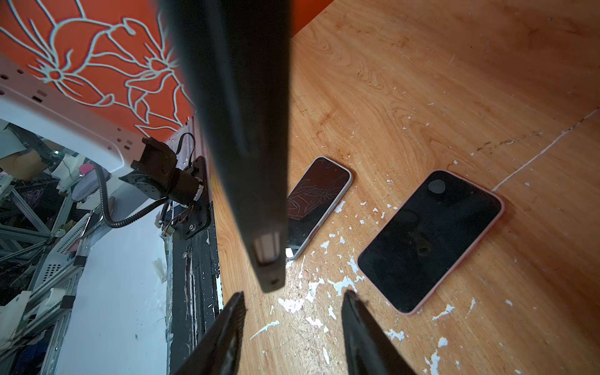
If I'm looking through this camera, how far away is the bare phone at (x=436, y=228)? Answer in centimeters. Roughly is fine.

23 centimeters

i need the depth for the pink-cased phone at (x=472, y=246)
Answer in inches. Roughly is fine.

8 inches

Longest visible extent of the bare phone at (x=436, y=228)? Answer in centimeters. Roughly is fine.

15 centimeters

